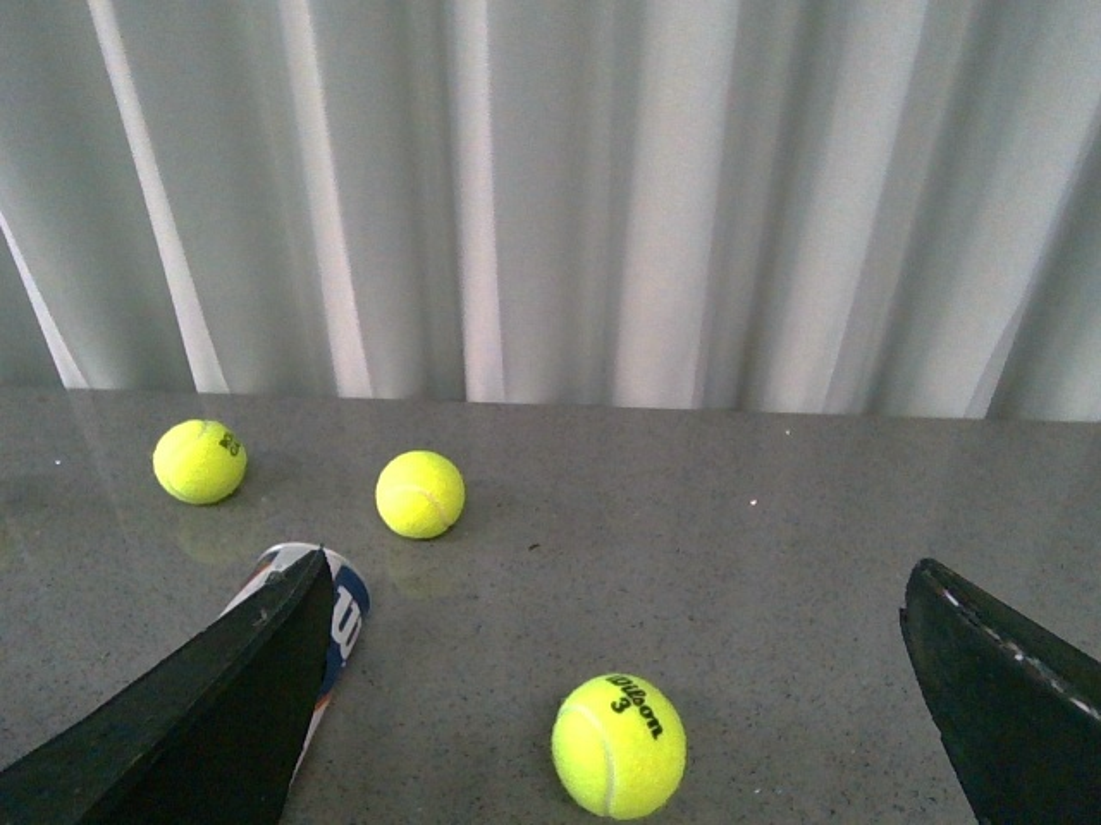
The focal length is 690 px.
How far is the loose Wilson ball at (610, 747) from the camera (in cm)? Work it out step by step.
Physical span: about 6.8 cm
Opposite edges: (551, 747), (687, 747)
Span in the image = 687 - 551 = 136 px
Distance = focal length * physical span / span in the image = 690 * 6.8 / 136 = 34.5 cm
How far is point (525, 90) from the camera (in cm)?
57.4
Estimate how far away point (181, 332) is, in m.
0.71
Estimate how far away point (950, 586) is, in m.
0.09
